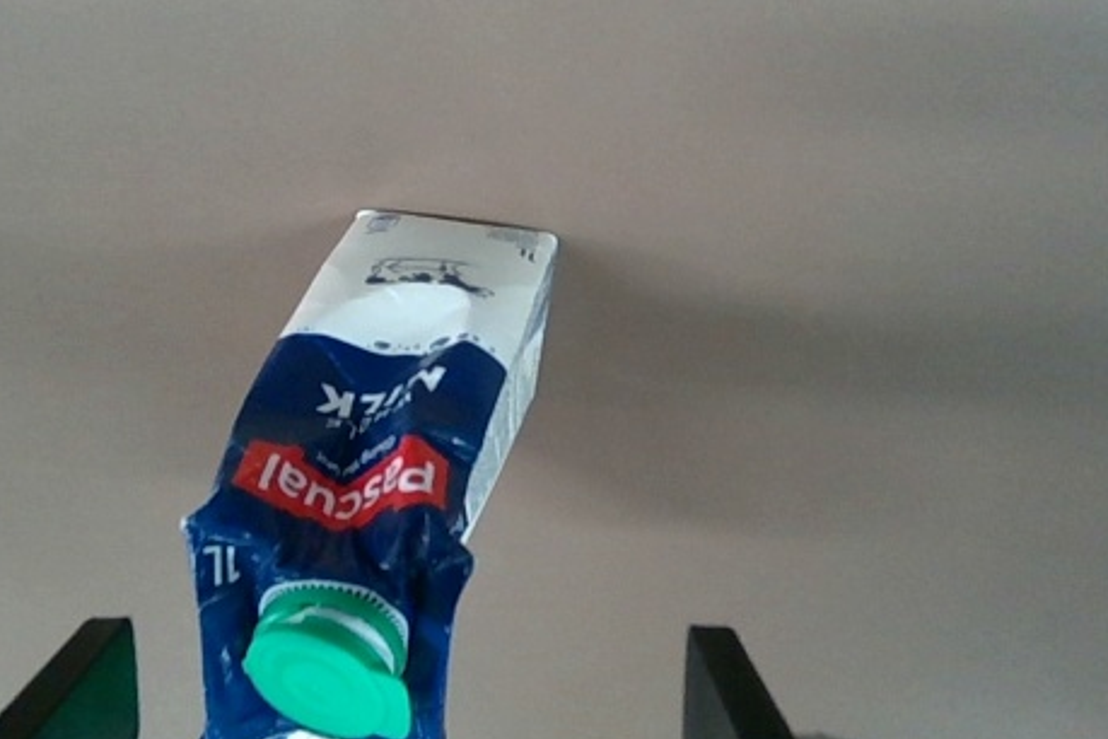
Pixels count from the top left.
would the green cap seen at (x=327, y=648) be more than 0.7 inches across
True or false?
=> true
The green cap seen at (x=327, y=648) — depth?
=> roughly 6.8 inches
